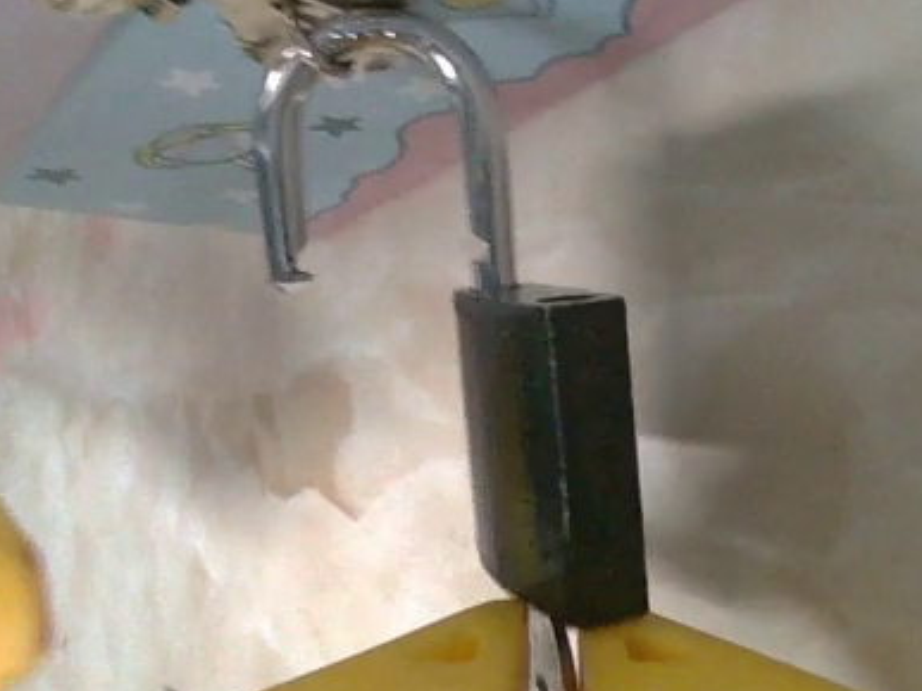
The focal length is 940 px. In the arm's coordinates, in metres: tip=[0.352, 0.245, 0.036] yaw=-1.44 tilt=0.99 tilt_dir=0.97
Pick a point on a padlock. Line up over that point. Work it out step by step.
Padlock: pixel (549, 446)
Going straight down, the gripper lands at: (707, 615)
Offset right in the image ≈ 0.008 m, ignoring height (the point only appears left of the landing spot because of the viewpoint)
Offset up in the image ≈ 0.020 m
Image right, in the arm's axes = (cos(yaw), sin(yaw)) = (cos(-1.44), sin(-1.44)) = (0.130, -0.991)
Image up, in the arm's axes = (-sin(yaw), cos(yaw)) = (0.991, 0.130)
Move = offset right × image right + offset up × image up = 0.008 × (0.130, -0.991) + 0.020 × (0.991, 0.130) = (0.021, -0.005) m
New position = tip + move = (0.352, 0.245) + (0.021, -0.005) = (0.373, 0.240) m
Distance to move = √(0.021² + (-0.005)²) = 0.022 m
Already lined up (within 0.02 m)? 0.022 ≥ 0.02, so no
